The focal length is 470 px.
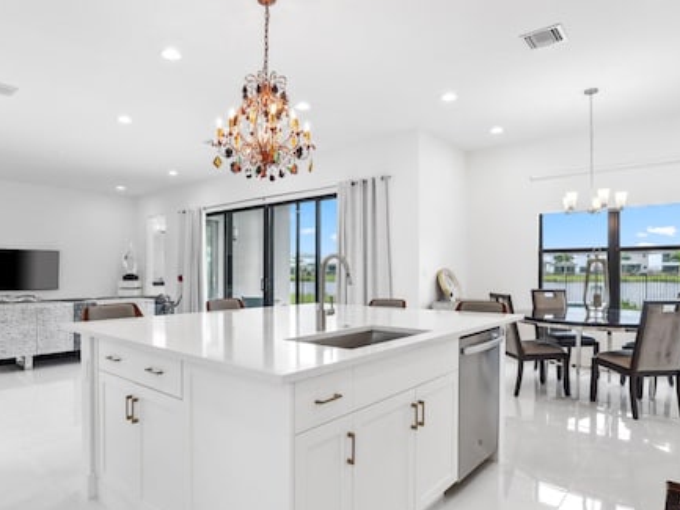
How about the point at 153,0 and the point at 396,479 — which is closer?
the point at 396,479

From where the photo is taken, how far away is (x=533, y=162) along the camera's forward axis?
6306 mm

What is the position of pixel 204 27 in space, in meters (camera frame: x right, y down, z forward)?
(-0.96, -1.61, 3.26)

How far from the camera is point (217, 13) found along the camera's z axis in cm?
309

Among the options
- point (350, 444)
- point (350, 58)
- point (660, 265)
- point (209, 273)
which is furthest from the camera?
point (209, 273)

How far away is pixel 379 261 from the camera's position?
234 inches

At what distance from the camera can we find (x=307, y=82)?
4.26 meters

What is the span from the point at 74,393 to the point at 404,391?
3.80 meters

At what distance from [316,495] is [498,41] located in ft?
11.2

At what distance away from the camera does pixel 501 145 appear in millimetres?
6541

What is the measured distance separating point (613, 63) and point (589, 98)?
2.67 feet

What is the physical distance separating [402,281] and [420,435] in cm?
377

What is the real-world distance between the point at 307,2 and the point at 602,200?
350 cm

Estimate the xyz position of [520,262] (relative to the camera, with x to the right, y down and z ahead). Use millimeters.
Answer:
(2429, 109, 6400)

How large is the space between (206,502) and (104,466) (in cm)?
88

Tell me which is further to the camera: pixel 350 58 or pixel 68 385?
pixel 68 385

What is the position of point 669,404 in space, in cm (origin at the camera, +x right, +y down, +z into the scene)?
(290, 132, 423)

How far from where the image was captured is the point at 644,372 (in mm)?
3792

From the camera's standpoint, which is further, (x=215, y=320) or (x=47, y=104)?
(x=47, y=104)

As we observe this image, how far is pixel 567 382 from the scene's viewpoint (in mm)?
4392

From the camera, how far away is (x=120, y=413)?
84.3 inches

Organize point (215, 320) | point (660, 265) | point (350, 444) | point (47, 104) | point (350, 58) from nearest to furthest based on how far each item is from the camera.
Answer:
point (350, 444)
point (215, 320)
point (350, 58)
point (47, 104)
point (660, 265)

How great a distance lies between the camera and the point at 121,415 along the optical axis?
7.00 feet
